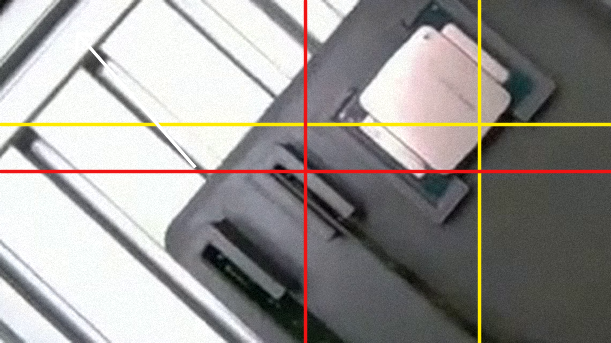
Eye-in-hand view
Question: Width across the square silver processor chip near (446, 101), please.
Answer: 4.3 cm

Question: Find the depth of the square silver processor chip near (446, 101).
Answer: 29.5 cm

